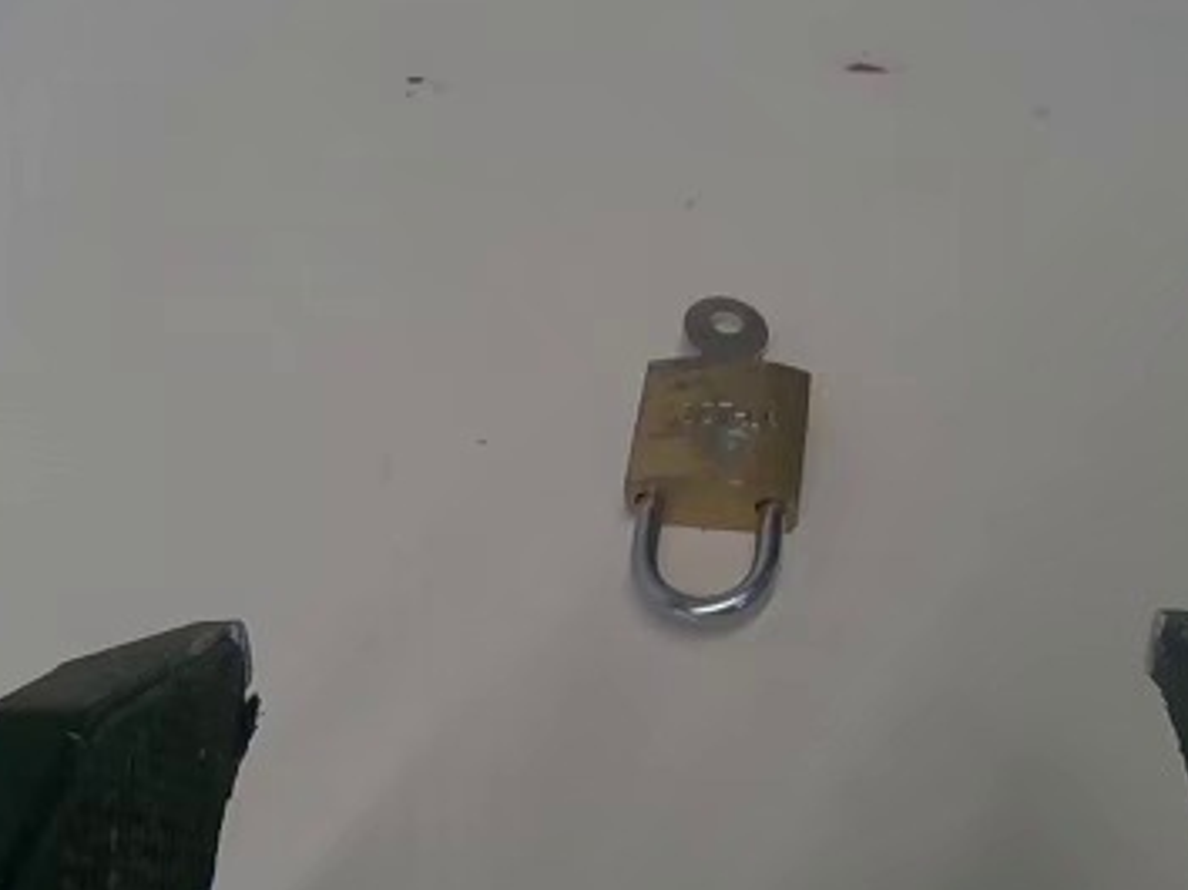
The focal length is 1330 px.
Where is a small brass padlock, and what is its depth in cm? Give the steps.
Position in the image: (723, 414)
Edges: (633, 453), (800, 470)
Size in the image = sqrt((800 - 633)**2 + (470 - 453)**2) = 168 px
Real size ~ 2.2 cm
Distance = focal length * real size / size in the image = 1330 * 2.2 / 168 = 17.4 cm
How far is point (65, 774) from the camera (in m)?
0.070
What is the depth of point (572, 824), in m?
0.153
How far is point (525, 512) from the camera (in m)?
0.183
